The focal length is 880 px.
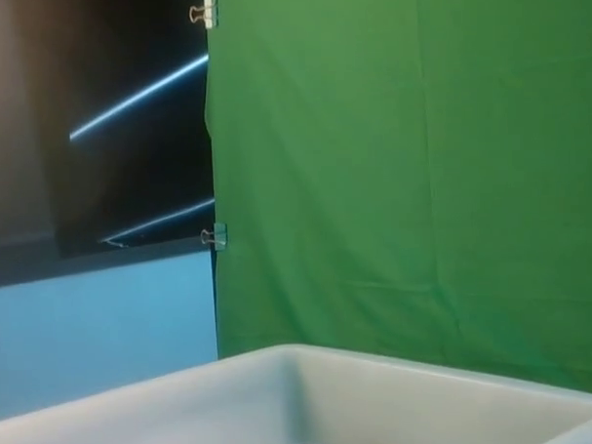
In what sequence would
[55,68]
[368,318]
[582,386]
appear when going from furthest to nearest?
[55,68]
[368,318]
[582,386]

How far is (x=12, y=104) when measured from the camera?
1.234 meters

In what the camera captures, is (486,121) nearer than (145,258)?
Yes

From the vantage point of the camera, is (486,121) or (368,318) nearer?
(486,121)

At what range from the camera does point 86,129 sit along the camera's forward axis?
1311 millimetres

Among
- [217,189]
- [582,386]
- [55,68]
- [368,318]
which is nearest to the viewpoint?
[582,386]

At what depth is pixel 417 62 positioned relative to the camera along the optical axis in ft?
2.734

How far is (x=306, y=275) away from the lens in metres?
0.972

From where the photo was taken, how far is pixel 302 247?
973 millimetres

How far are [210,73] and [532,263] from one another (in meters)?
0.483

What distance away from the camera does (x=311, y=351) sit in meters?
0.911

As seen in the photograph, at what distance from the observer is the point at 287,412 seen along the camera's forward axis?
0.911 m

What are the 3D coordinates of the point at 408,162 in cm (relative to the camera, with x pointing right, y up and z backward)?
(10.7, 5.7, -85.3)

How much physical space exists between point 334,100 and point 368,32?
0.078 m

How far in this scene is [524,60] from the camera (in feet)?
2.471

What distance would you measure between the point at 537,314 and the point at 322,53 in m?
0.351

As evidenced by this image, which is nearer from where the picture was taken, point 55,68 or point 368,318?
point 368,318

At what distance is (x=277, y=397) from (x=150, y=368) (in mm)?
554

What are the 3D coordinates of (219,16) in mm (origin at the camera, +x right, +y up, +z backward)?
(-88, 238, -1048)

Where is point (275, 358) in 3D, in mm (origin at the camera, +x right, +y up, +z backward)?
(-21, -141, -905)

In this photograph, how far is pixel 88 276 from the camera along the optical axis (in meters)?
1.340

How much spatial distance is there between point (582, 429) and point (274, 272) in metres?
0.460

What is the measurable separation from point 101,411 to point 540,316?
39.1 cm
